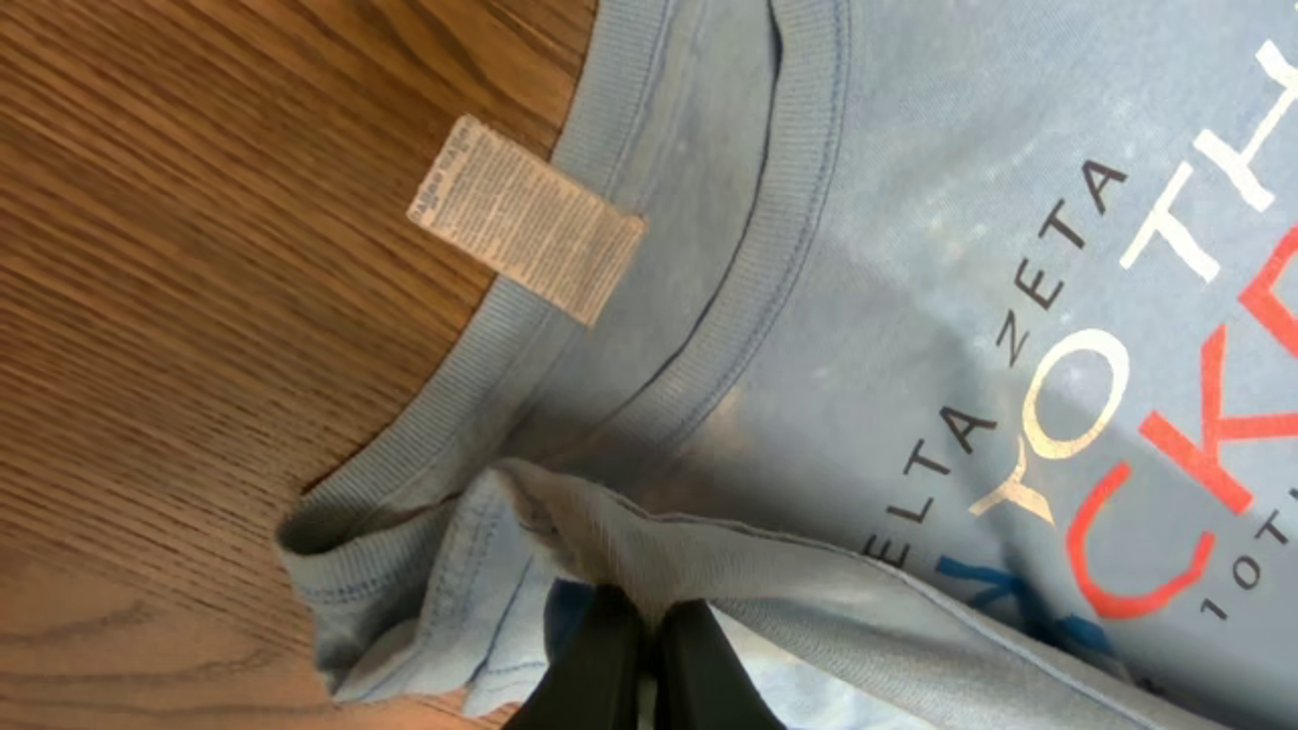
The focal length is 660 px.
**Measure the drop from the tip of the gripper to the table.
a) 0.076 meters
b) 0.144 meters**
a

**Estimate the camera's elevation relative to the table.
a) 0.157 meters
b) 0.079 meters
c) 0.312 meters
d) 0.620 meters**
a

